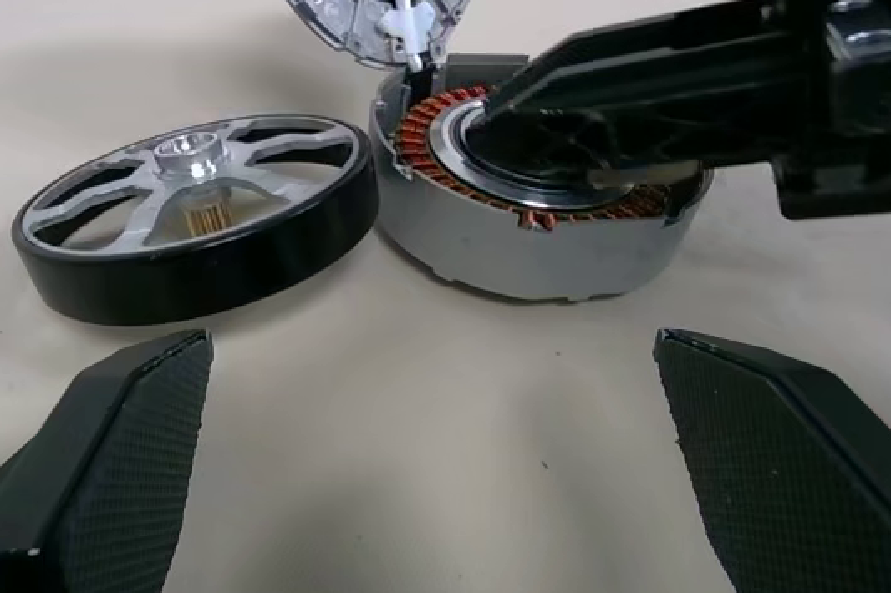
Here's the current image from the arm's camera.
Can I get the width of the round assembly near [199, 219]? Measure in cm. 7.4
What distance is the round assembly near [199, 219] from the camera at? Measure in cm. 15.1
